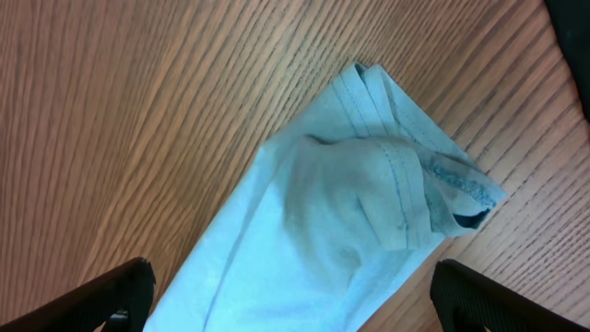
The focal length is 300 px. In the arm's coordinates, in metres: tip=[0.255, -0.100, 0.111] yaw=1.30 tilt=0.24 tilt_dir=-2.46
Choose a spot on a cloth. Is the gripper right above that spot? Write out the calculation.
Cloth: at (361, 185)
Where the gripper would land: (321, 184)
Offset right in the image ≈ 0.022 m
Offset up in the image ≈ 0.005 m
Image right, in the arm's axes = (cos(yaw), sin(yaw)) = (cos(1.30), sin(1.30)) = (0.267, 0.964)
Image up, in the arm's axes = (-sin(yaw), cos(yaw)) = (-0.964, 0.267)
Move = offset right · image right + offset up · image up = 0.022 · (0.267, 0.964) + 0.005 · (-0.964, 0.267) = (0.001, 0.023) m
Goal = tip + move = (0.255, -0.100) + (0.001, 0.023) = (0.256, -0.077) m
Length of the move = √(0.001² + 0.023²) = 0.023 m
Lined up (within 0.02 m)? 0.023 ≥ 0.02, so no
